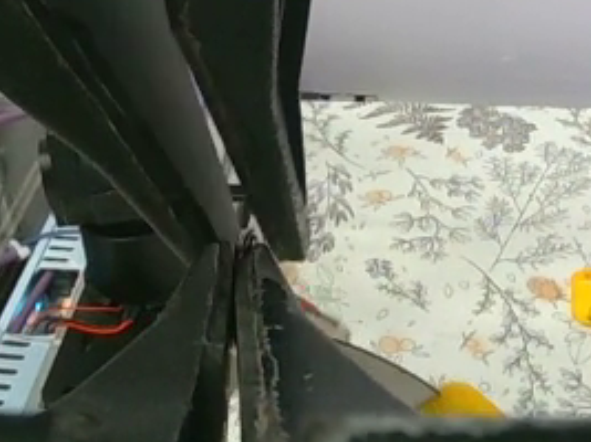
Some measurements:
<question>Which one is more in the foreground, pixel [477, 339] or pixel [355, 29]?</question>
<answer>Pixel [477, 339]</answer>
<question>Of the two, pixel [401, 370] and pixel [45, 230], which one is farther back?</question>
<answer>Pixel [45, 230]</answer>
<question>How far apart are pixel [401, 370] and pixel [43, 341] in real space, point to point?</question>
<answer>20.8 centimeters</answer>
<question>Can you tell how far pixel [43, 341] is from the camera?</question>
<answer>50.9 centimeters</answer>
<question>Figure out whether pixel [313, 270] or pixel [574, 401] is nearer the camera.</question>
<answer>Pixel [574, 401]</answer>
